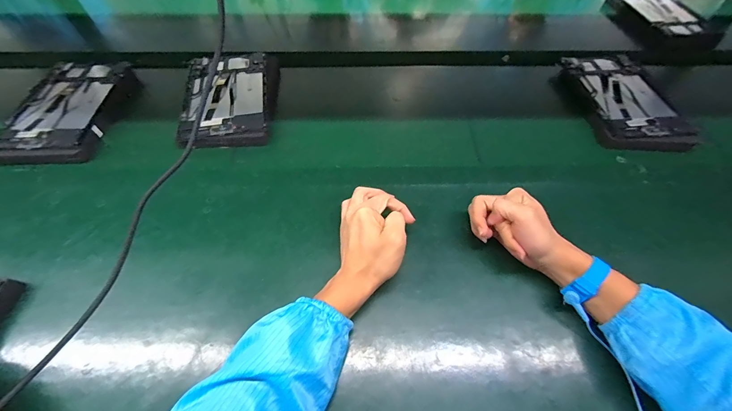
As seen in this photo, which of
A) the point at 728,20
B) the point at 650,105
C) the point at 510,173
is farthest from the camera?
the point at 728,20

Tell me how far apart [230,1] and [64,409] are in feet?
3.66

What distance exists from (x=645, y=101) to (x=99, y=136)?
1016mm

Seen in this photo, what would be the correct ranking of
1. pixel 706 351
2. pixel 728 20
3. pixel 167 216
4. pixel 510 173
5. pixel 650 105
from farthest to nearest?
pixel 728 20, pixel 650 105, pixel 510 173, pixel 167 216, pixel 706 351

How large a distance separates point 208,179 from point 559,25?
101.4 centimetres

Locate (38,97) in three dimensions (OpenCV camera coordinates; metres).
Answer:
(-0.619, -0.205, 0.586)

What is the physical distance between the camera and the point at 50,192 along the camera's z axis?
0.50 meters

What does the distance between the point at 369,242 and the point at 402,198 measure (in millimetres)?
154

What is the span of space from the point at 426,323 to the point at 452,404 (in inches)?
3.45

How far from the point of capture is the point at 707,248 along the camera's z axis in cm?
51.4

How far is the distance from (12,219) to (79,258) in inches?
5.96

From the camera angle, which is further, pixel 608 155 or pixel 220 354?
pixel 608 155

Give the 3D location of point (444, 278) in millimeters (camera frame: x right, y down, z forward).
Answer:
(107, 99, 418)

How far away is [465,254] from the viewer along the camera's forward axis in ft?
1.44

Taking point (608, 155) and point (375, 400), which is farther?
point (608, 155)

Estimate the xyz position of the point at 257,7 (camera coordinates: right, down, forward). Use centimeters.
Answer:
(-35.9, -65.6, 102.3)

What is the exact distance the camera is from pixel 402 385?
0.35 m

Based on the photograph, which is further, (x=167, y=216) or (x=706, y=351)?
(x=167, y=216)

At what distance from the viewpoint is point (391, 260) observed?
1.185 feet

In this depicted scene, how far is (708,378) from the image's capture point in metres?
0.29

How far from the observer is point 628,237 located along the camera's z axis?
54.9 cm

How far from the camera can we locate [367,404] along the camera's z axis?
13.48 inches

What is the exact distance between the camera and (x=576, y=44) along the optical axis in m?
0.88
